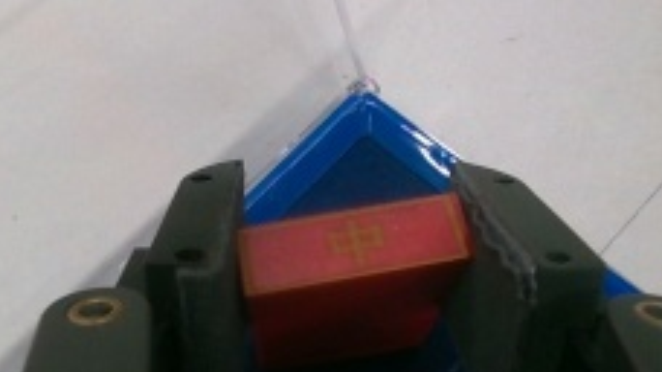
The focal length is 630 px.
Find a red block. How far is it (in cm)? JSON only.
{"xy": [349, 271], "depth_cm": 9.4}
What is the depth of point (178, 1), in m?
0.176
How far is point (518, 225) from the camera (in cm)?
8.7
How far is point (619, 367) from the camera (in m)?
0.070
